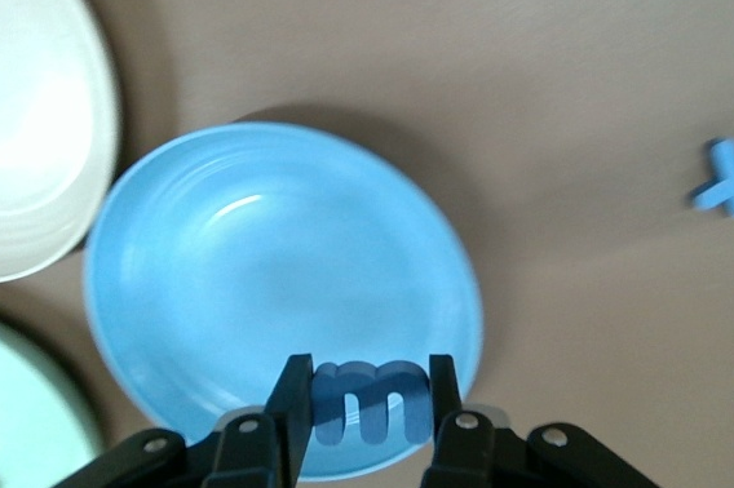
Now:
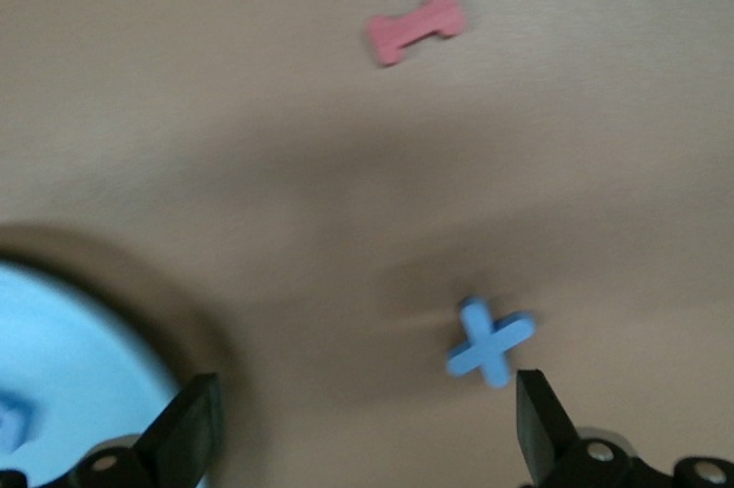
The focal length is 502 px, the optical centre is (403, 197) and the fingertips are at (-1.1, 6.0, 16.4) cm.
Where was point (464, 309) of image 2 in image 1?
[714, 146]
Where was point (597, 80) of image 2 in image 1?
out of view
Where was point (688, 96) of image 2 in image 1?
out of view
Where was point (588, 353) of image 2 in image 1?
out of view
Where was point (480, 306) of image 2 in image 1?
[730, 143]
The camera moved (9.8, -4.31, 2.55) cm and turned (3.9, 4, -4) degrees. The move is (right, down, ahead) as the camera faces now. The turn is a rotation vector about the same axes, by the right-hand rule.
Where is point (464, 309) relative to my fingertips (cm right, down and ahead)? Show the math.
Same point in image 1: (714, 146)
Lens distortion: small
With the camera's turn undone = (714, 146) rotated by (-3.9, -4, 4) degrees = (668, 201)
Shift in x = 668 - 464 = 204 px
Pixels from centre = 668 - 403 = 265 px
Depth = (focal length × move right - pixels from centre × move ahead) / shift = (502 × 9.8 - 265 × 2.55) / 204 = (4919.6 - 675.75) / 204 = 4243.85 / 204 = 20.8 cm
Right of the camera = (x - centre x) × depth / focal length = (464 - 403) × 20.8 / 502 = 2.5 cm
Down from the camera = (y - centre y) × depth / focal length = (309 - 197) × 20.8 / 502 = 4.6 cm
Offset = (right, down, depth) - fingertips = (2.5, 4.6, 20.8) - (-1.1, 6.0, 16.4) = (3.6, -1.4, 4.4) cm
Between the fingers? no
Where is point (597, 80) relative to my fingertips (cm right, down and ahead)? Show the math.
Same point in image 1: out of view, so can't triangulate
Depth by eye ≈ 18.1 cm
Right of the camera = (x - centre x) × depth / focal length = (597 - 403) × 18.1 / 502 = 7.0 cm
Down from the camera = (y - centre y) × depth / focal length = (80 - 197) × 18.1 / 502 = -4.2 cm
Offset = (right, down, depth) - fingertips = (7.0, -4.2, 18.1) - (-1.1, 6.0, 16.4) = (8.1, -10.2, 1.7) cm
Between the fingers? no
